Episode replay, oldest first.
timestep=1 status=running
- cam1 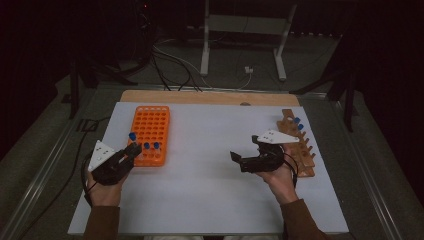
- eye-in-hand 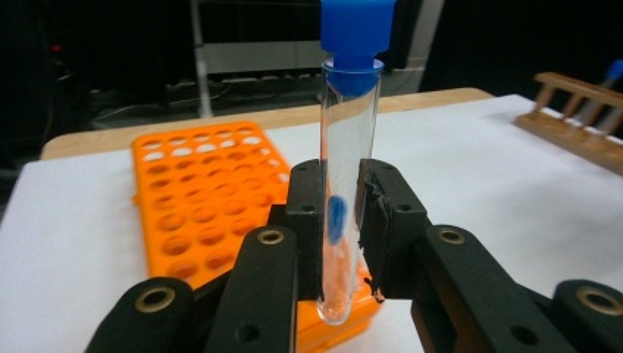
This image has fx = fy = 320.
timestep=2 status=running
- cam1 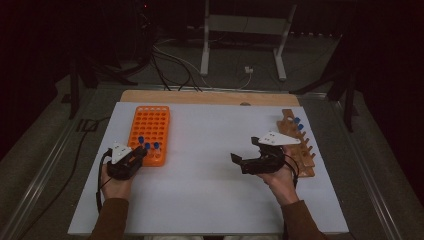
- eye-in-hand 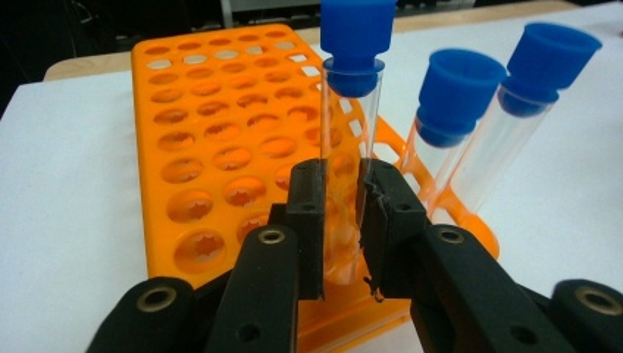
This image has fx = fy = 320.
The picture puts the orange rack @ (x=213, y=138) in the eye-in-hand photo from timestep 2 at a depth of 17 centimeters.
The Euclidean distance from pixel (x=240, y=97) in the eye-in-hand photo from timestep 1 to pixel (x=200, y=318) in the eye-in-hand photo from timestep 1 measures 203 centimeters.
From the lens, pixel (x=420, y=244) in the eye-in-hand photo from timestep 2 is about 7 centimeters away.
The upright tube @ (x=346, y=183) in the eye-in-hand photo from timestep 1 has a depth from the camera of 8 centimeters.
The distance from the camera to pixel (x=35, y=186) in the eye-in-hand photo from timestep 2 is 20 centimeters.
